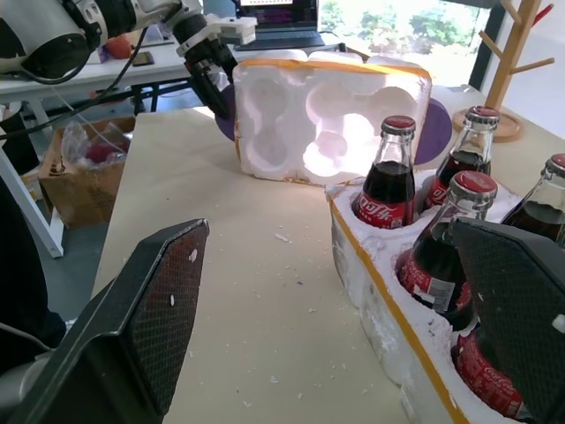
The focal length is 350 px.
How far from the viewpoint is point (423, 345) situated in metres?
0.221

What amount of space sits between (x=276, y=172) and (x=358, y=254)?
261mm

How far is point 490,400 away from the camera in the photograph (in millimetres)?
205

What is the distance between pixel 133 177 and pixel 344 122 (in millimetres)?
349

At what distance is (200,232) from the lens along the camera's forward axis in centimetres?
9.6

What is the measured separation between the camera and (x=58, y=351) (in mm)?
55

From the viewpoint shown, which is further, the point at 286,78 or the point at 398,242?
the point at 286,78

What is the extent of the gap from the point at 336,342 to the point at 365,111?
11.37 inches

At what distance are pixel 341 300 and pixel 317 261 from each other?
0.202ft

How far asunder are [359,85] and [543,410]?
0.418 metres

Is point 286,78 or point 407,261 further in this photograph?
point 286,78

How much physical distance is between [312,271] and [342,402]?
5.77 inches

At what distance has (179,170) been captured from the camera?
586 millimetres

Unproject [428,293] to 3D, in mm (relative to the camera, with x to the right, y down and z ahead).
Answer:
(109, 60, 253)

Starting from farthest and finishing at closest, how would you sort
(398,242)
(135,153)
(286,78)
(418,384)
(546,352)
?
(135,153), (286,78), (398,242), (418,384), (546,352)

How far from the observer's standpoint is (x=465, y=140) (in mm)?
315

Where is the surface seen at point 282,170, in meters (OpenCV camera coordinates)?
(0.005, -0.062, 0.523)

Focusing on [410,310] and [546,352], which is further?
[410,310]

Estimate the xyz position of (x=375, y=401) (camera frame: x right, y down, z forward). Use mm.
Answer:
(80, 157, 285)

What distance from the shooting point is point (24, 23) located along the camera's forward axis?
31.3 cm

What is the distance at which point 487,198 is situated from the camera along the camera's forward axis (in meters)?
0.214

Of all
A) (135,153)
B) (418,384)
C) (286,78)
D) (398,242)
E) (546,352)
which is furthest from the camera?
(135,153)

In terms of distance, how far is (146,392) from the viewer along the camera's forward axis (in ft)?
0.209
